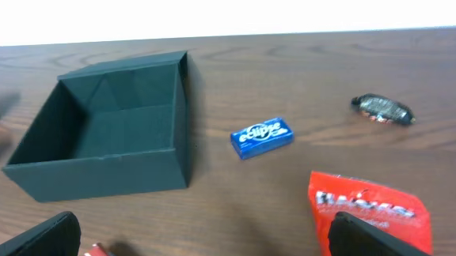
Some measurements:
**Question:** In the camera's view, would moving the gripper a little to the right bring it sideways nearer to the blue packet near column 270, row 134?
**Answer:** yes

**Question:** Are both of these false from the camera's view: 'the blue packet near column 270, row 134 is left of the gripper' and 'the gripper is right of the blue packet near column 270, row 134'?
**Answer:** yes

